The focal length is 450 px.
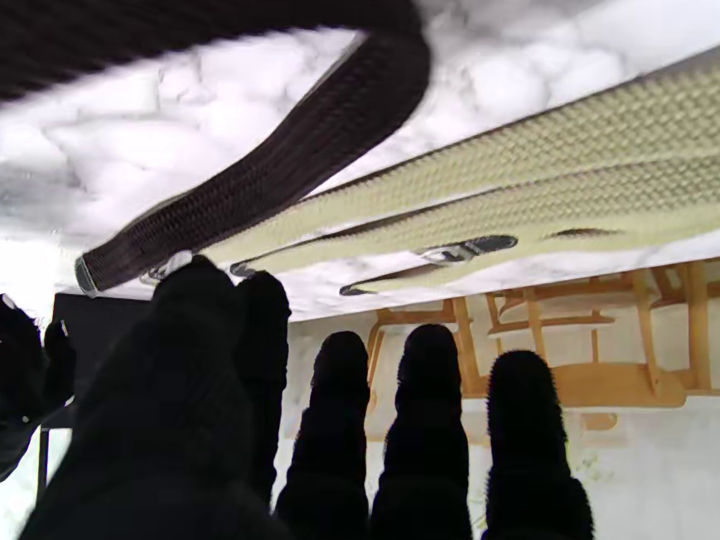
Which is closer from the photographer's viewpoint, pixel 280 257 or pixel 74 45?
pixel 74 45

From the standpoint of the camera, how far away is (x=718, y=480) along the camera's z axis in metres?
0.534

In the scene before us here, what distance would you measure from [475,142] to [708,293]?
541 millimetres

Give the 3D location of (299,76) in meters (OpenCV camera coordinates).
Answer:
(-0.023, -0.071, 0.168)

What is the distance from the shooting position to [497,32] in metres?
0.157

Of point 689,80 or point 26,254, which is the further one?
point 26,254

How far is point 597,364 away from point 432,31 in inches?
22.88

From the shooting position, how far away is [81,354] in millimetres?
451

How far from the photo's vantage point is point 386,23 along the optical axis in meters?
0.146

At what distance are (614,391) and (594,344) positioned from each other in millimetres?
62

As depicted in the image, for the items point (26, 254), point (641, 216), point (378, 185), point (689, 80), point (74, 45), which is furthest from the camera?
point (26, 254)

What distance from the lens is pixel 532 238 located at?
0.333 metres

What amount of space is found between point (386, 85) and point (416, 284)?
287mm

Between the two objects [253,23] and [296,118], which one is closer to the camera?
[253,23]

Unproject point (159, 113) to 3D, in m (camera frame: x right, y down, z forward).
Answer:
(-0.083, -0.064, 0.181)

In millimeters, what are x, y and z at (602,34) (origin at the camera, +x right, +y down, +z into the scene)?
(78, -77, 161)

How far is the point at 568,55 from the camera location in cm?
17.0

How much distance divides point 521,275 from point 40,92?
41.4 centimetres

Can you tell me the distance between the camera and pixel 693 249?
1.328ft

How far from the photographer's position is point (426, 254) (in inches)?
14.81

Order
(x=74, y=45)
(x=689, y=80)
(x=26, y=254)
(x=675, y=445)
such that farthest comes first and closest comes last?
(x=675, y=445), (x=26, y=254), (x=689, y=80), (x=74, y=45)

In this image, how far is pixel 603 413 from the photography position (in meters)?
0.597

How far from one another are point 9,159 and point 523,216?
27.8 centimetres
